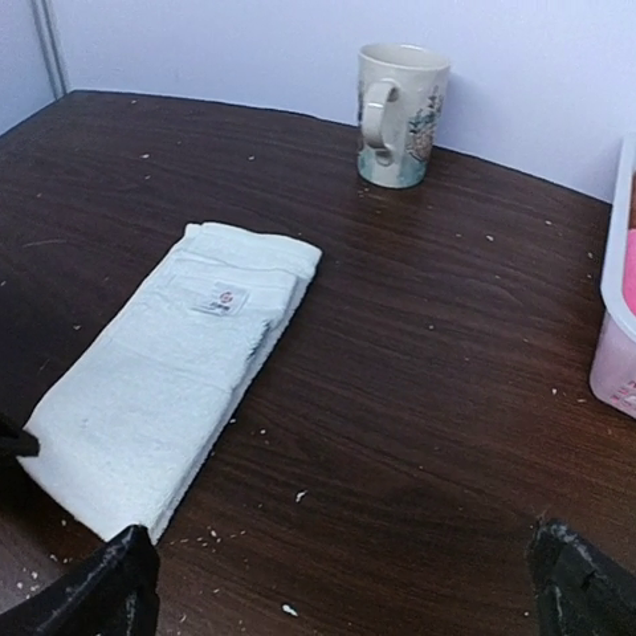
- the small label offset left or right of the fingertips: 3.3 inches left.
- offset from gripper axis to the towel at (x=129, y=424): 5.2 inches left; 3.1 inches down.
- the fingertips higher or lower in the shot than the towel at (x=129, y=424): Lower.
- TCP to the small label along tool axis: 9.5 inches.
